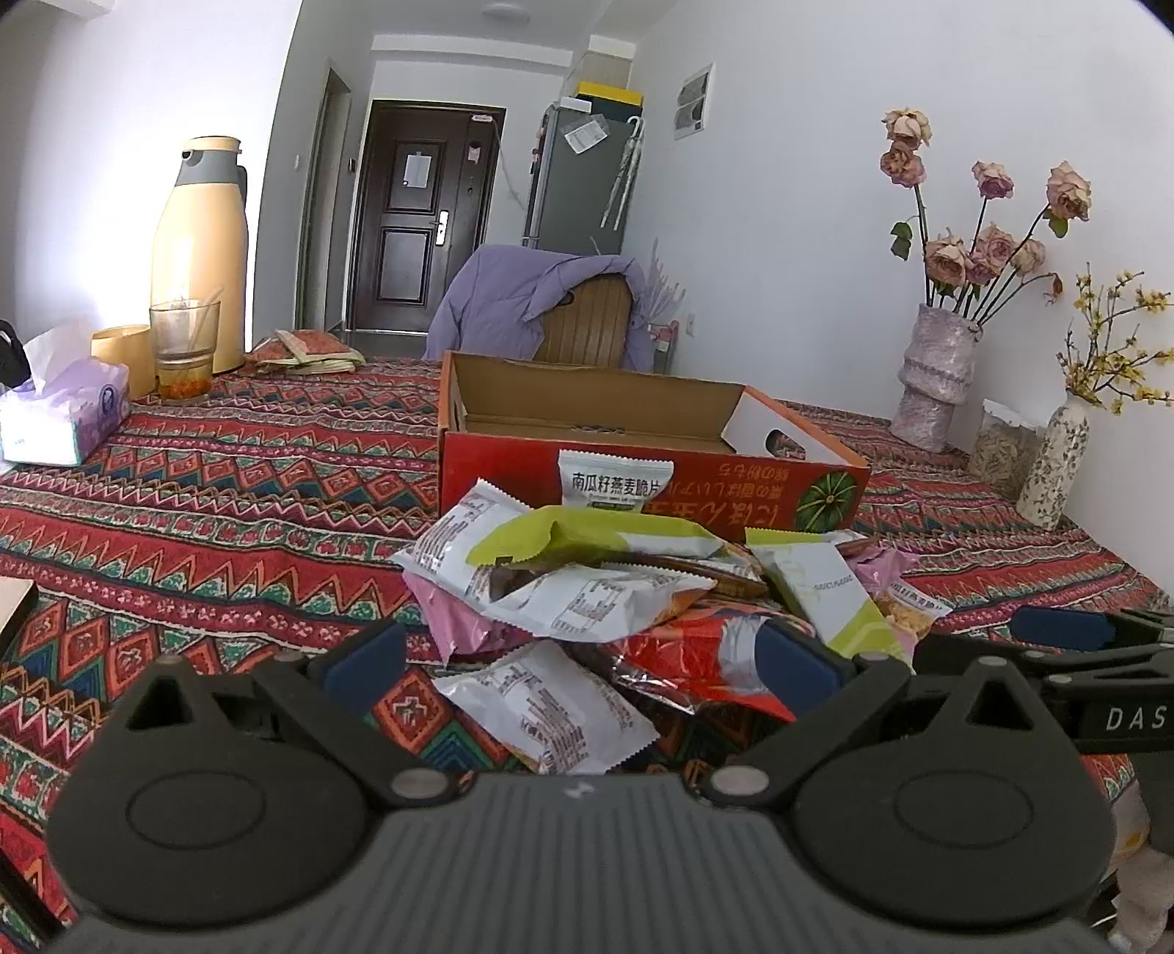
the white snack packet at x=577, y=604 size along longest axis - 8 centimetres
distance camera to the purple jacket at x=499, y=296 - 126 centimetres
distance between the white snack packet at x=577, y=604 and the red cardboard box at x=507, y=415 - 36 centimetres
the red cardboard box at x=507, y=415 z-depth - 54 centimetres
